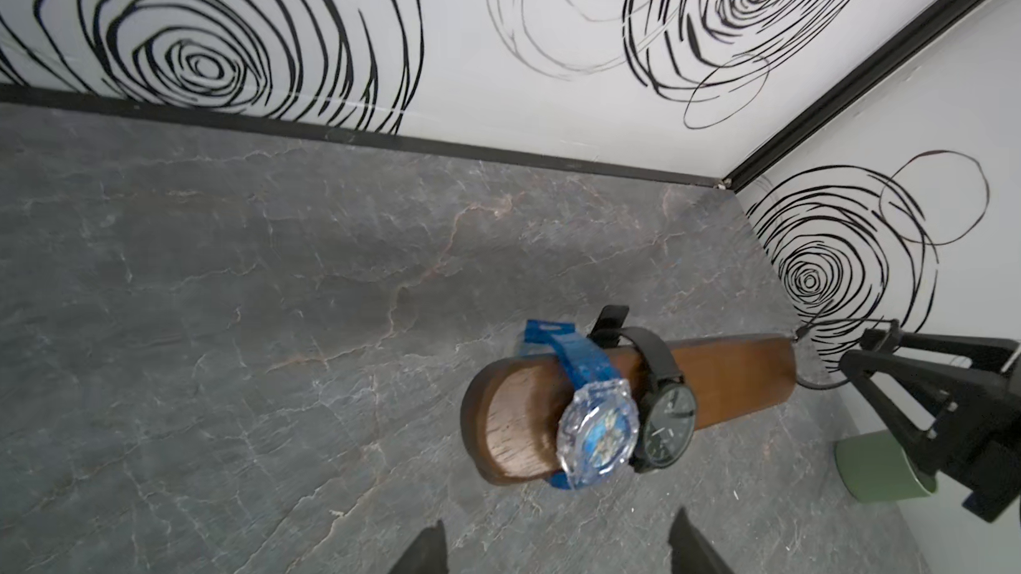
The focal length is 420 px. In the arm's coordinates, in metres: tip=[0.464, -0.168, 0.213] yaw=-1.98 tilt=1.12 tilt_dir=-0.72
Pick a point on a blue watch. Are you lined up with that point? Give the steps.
Blue watch: at (599, 420)
Spot straight below the gripper: (367, 569)
Error right in the picture ≈ 0.044 m
Error up in the picture ≈ 0.044 m
Picture right, in the arm's axes = (cos(yaw), sin(yaw)) = (cos(-1.98), sin(-1.98)) = (-0.398, -0.917)
Picture up, in the arm's axes = (-sin(yaw), cos(yaw)) = (0.917, -0.398)
Move = error right × picture right + error up × picture up = 0.044 × (-0.398, -0.917) + 0.044 × (0.917, -0.398) = (0.023, -0.058) m
New position = tip + move = (0.464, -0.168) + (0.023, -0.058) = (0.487, -0.226) m
Length of the move = √(0.023² + (-0.058)²) = 0.062 m
Lined up (within 0.02 m)? 0.062 ≥ 0.02, so no
